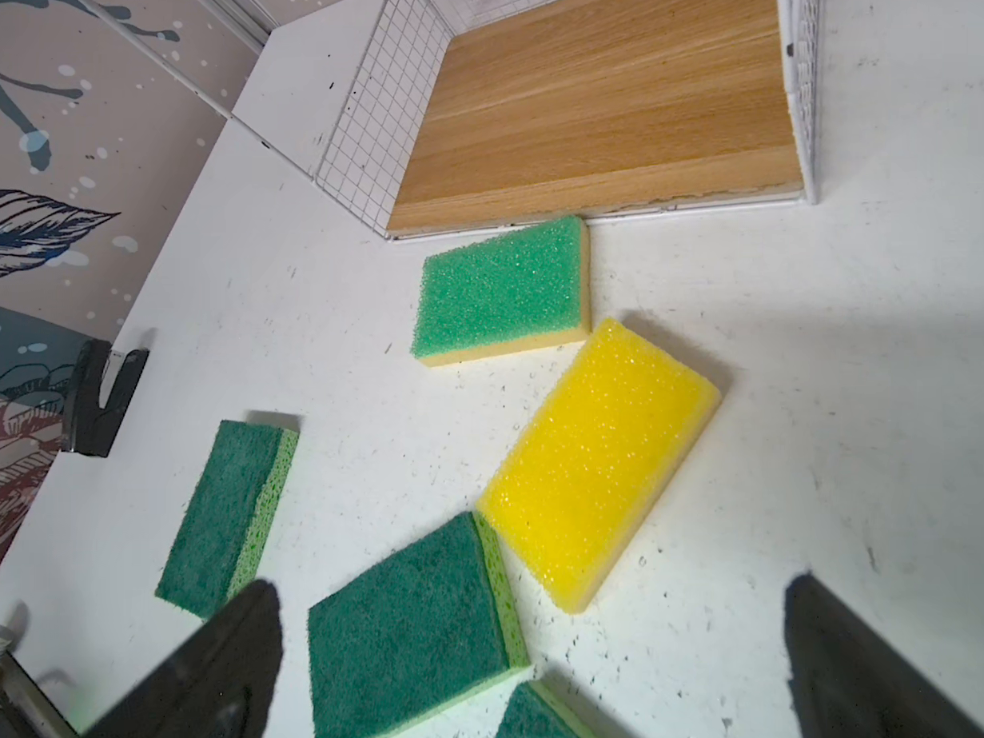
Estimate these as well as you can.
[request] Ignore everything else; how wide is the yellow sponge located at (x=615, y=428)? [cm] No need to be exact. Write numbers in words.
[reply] Seven centimetres
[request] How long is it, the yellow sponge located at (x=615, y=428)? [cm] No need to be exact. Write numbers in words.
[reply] Eleven centimetres
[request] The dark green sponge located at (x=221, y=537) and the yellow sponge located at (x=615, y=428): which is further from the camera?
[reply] The dark green sponge
